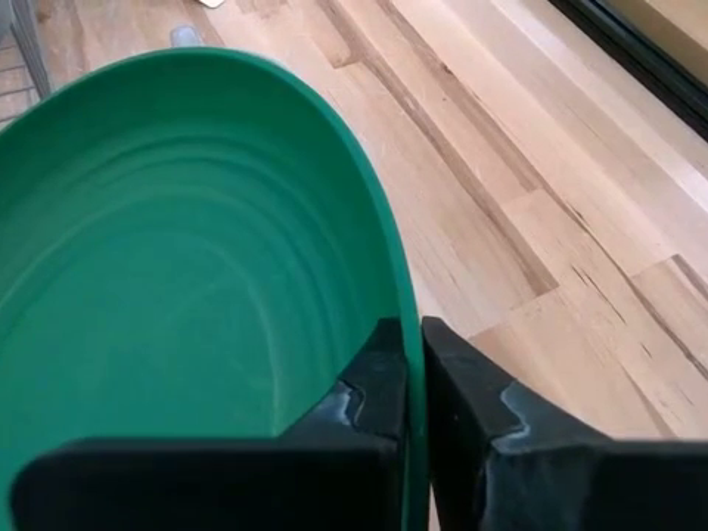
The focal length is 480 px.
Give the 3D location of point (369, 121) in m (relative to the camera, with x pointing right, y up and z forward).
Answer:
(0.012, 0.112, 0.373)

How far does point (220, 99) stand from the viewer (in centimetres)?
16.3

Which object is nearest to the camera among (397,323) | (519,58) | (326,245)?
(397,323)

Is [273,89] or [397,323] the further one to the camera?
[273,89]

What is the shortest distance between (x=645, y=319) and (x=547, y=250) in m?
0.07

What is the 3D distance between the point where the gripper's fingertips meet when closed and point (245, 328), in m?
0.06

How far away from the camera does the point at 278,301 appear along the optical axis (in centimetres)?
14.8

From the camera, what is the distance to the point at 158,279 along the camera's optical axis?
0.543 ft

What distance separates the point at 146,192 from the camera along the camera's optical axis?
17.6 centimetres

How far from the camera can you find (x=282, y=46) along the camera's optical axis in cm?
41.4

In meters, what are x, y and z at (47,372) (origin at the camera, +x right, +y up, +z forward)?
(-0.105, -0.037, 0.166)

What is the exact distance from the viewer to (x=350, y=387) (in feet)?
0.24

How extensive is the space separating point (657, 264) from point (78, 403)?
0.34 metres

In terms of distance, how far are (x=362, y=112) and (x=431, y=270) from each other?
148mm

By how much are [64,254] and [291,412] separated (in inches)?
4.31

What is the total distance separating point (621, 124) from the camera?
0.38 m

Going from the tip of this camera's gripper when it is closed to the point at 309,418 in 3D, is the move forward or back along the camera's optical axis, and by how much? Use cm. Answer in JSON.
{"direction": "back", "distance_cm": 4.5}

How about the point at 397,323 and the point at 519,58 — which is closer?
the point at 397,323

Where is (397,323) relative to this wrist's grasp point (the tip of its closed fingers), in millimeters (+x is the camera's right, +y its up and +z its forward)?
(-4, 6, -6)

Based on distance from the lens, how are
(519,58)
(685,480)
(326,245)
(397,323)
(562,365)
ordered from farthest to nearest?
(519,58)
(562,365)
(326,245)
(397,323)
(685,480)

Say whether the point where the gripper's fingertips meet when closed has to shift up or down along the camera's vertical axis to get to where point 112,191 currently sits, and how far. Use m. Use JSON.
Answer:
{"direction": "up", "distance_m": 0.046}

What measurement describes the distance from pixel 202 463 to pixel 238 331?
12.0cm

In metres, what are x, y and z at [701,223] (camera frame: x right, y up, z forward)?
(0.247, 0.030, 0.333)

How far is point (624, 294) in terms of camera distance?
0.30 meters

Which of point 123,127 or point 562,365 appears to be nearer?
point 123,127

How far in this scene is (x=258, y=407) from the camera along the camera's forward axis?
0.465 ft

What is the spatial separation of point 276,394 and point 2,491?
9.6 centimetres
